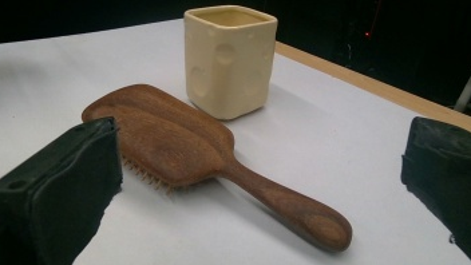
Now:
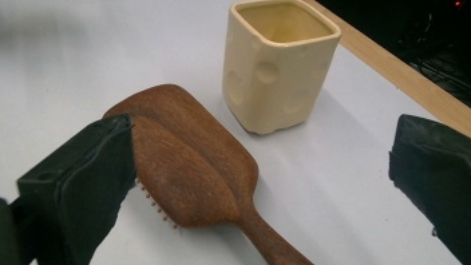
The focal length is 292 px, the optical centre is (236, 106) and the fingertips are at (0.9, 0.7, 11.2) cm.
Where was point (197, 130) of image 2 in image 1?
[173, 110]
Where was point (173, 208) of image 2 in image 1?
[164, 168]
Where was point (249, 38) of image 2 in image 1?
[205, 29]
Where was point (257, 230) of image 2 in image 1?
[243, 174]
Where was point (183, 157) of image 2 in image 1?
[166, 128]
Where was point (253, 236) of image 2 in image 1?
[239, 180]
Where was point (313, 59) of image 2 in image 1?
[260, 41]
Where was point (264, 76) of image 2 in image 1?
[223, 59]
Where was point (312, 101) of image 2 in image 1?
[266, 84]
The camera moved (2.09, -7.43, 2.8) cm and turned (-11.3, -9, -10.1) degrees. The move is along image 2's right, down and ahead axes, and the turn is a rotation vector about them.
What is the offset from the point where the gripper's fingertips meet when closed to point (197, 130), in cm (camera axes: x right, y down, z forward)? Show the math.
Match in image 1: (173, 110)
Lens distortion: small
Corrected for the turn = (173, 110) rotated by (11.3, 9, 10.1) degrees = (224, 45)
Parallax in y = 45 - 130 = -85 px
Pixels from centre = 45 - 106 = -61 px
Depth = (focal length × move down - pixels from centre × move ahead) / parallax = (292 × (-7.43) - (-61) × 2.8) / (-85) = (-2169.56 - (-170.8)) / (-85) = -1998.76 / (-85) = 23.5 cm
Right of the camera = (x - centre x) × depth / focal length = (197 - 236) × 23.5 / 292 = -3.1 cm
Down from the camera = (y - centre y) × depth / focal length = (130 - 106) × 23.5 / 292 = 1.9 cm
Offset = (right, down, depth) - fingertips = (-3.1, 1.9, 23.5) - (0.9, 0.7, 11.2) = (-4.0, 1.2, 12.3) cm
If I closed now, would that point be between the fingertips? no
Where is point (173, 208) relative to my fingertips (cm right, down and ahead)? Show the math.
Match in image 1: (164, 168)
Lens distortion: small
Corrected for the turn = (164, 168) rotated by (11.3, 9, 10.1) degrees = (208, 100)
Parallax in y = 100 - 208 = -108 px
Pixels from centre = 100 - 106 = -6 px
Depth = (focal length × move down - pixels from centre × move ahead) / parallax = (292 × (-7.43) - (-6) × 2.8) / (-108) = (-2169.56 - (-16.8)) / (-108) = -2152.76 / (-108) = 19.9 cm
Right of the camera = (x - centre x) × depth / focal length = (173 - 236) × 19.9 / 292 = -4.3 cm
Down from the camera = (y - centre y) × depth / focal length = (208 - 106) × 19.9 / 292 = 7.0 cm
Offset = (right, down, depth) - fingertips = (-4.3, 7.0, 19.9) - (0.9, 0.7, 11.2) = (-5.2, 6.3, 8.7) cm
If I closed now, would that point be between the fingertips? no
